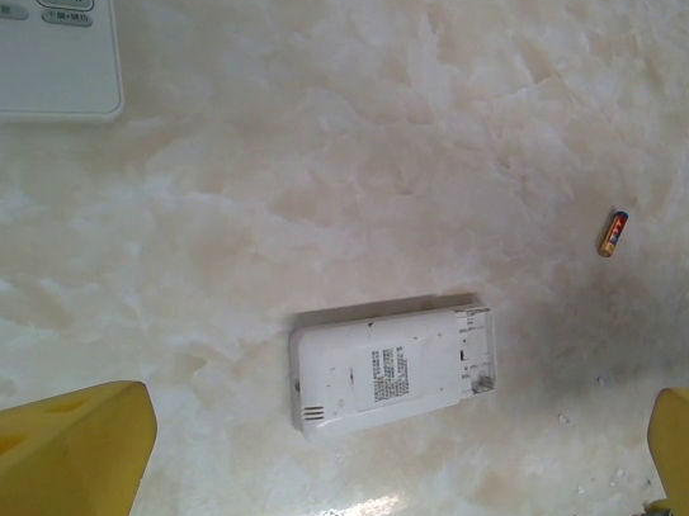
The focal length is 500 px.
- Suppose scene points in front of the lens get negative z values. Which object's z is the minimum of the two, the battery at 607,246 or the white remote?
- the battery
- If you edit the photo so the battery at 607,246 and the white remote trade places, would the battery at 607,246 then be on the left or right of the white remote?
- left
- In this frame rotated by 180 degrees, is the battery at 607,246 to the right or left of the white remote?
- left
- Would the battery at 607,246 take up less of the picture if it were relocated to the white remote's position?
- no
